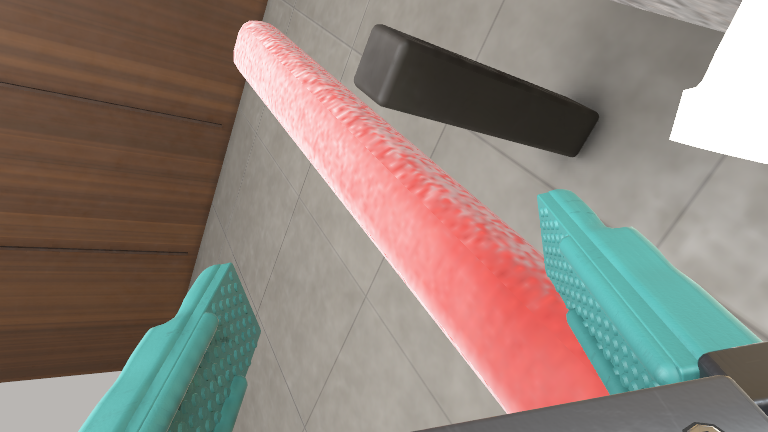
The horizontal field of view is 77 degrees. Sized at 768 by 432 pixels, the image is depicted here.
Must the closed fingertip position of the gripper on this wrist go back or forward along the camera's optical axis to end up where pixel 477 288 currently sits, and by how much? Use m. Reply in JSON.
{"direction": "forward", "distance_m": 0.062}

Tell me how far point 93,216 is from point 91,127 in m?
0.42

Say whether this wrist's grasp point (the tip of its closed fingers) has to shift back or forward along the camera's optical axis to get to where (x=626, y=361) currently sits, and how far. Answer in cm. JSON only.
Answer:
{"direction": "back", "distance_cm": 5.5}

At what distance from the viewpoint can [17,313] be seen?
2164 millimetres

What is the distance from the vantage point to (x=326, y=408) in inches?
52.62

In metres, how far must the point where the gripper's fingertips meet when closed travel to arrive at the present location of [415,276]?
0.10

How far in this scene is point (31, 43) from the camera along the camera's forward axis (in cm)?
165.9

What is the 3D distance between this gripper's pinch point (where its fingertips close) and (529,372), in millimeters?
80

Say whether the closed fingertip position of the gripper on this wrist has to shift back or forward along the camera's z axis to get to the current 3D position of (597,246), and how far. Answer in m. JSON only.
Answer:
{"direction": "back", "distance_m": 0.043}

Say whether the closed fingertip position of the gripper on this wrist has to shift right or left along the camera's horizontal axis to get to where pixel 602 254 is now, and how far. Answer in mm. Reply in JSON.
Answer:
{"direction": "right", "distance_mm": 47}

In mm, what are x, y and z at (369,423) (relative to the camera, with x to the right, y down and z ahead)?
(-35, 505, 1173)

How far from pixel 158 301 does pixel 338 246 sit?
5.169ft

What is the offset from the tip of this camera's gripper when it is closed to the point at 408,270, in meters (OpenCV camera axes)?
(0.011, 0.013, 0.102)

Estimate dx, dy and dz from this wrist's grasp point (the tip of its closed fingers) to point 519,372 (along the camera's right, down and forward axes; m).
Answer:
(0.052, 0.047, 0.040)

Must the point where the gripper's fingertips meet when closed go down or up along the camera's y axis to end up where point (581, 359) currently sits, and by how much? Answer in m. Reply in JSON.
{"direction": "down", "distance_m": 0.036}

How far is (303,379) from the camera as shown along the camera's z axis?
4.773ft

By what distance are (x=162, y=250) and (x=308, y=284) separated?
1.20 meters

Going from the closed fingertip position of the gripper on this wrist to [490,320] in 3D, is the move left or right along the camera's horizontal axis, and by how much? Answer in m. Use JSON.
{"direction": "right", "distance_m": 0.044}

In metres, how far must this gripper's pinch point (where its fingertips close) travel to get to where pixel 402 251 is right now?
0.11

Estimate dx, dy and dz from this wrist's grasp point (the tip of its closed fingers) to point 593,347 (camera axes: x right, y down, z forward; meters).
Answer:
(0.047, 0.015, -0.039)
